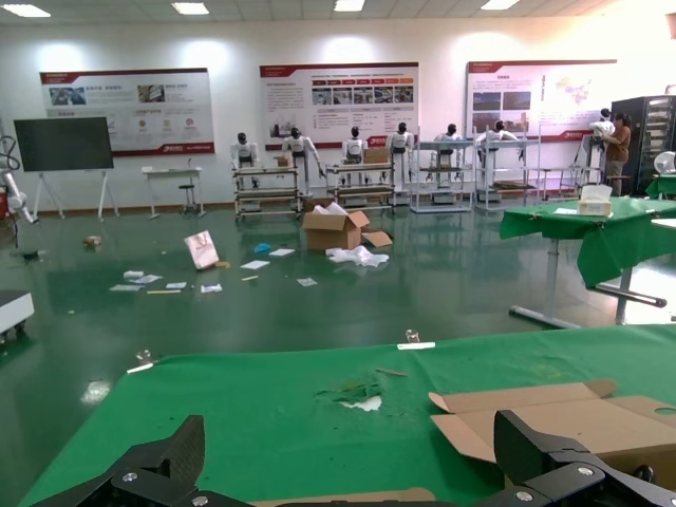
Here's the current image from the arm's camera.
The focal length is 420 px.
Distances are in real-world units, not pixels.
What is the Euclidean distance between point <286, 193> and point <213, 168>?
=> 2.14 m
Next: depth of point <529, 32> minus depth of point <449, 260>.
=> 4.30 m
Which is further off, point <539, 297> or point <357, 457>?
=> point <539, 297>
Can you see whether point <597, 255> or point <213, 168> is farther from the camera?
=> point <213, 168>
